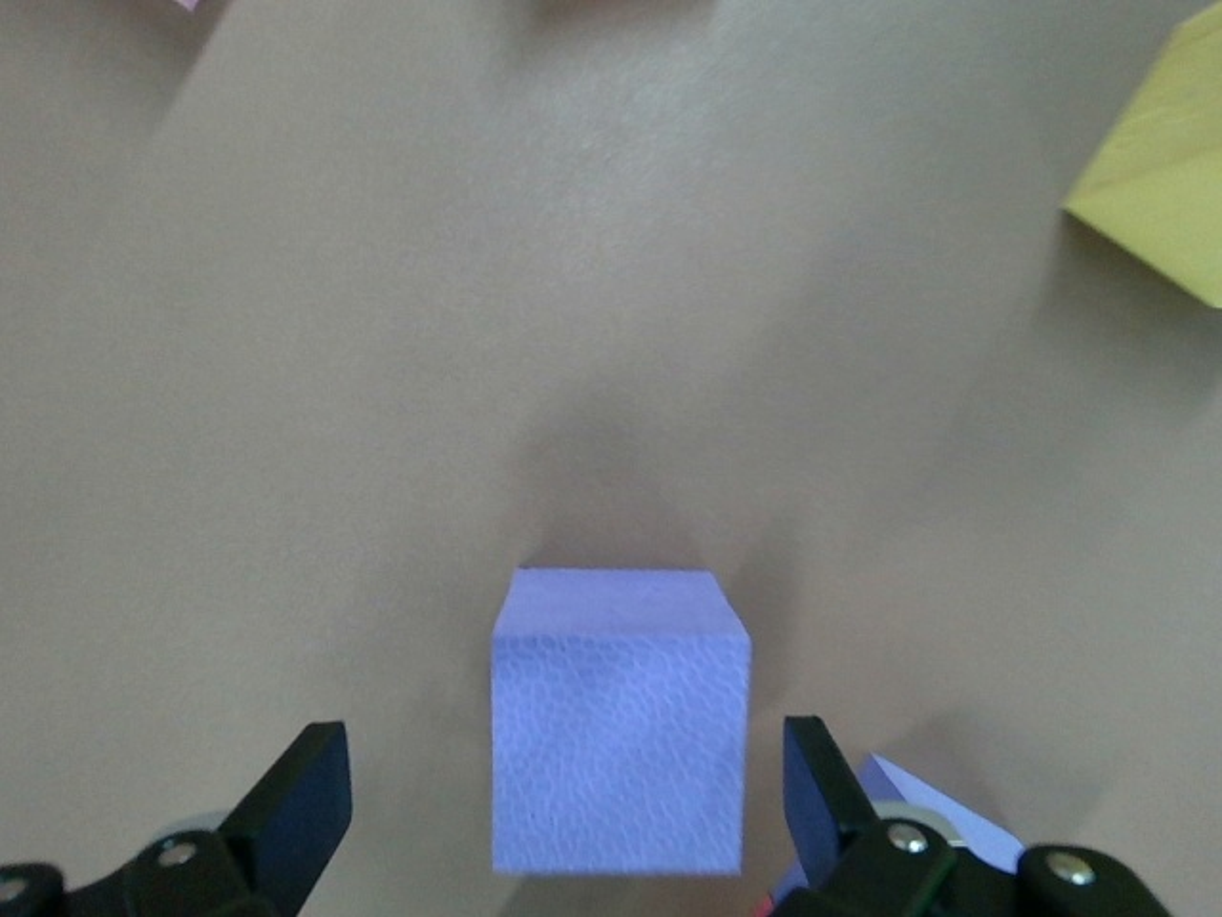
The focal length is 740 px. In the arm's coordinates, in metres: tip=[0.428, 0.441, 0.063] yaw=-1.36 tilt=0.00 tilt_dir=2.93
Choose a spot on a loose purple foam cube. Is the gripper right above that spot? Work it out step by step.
Loose purple foam cube: pixel (621, 717)
Going straight down, the gripper lands at: (566, 729)
Offset right in the image: about 0.012 m
Offset up in the image: about 0.003 m
Image right, in the arm's axes = (cos(yaw), sin(yaw)) = (cos(-1.36), sin(-1.36)) = (0.209, -0.978)
Image up, in the arm's axes = (-sin(yaw), cos(yaw)) = (0.978, 0.209)
Move = offset right * image right + offset up * image up = 0.012 * (0.209, -0.978) + 0.003 * (0.978, 0.209) = (0.005, -0.011) m
Goal = tip + move = (0.428, 0.441) + (0.005, -0.011) = (0.433, 0.430) m
Distance to move = sqrt(0.005^2 + (-0.011)^2) = 0.012 m
Lined up (within 0.02 m)? 0.012 < 0.02, so yes
